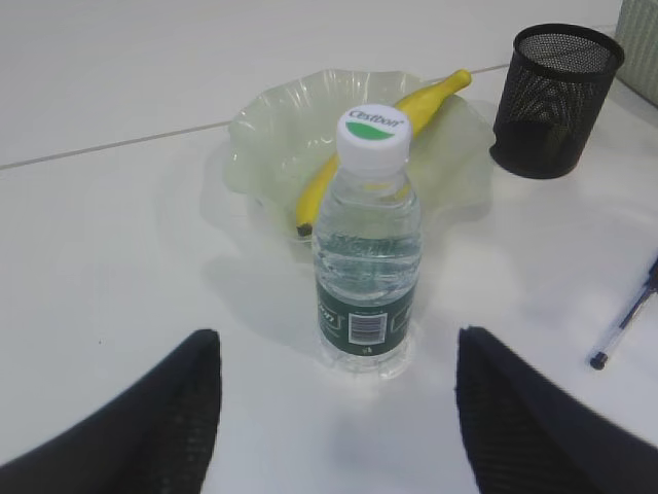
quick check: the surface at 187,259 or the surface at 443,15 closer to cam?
the surface at 187,259
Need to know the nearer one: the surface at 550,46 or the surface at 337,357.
the surface at 337,357
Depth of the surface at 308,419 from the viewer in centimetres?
30.8 cm
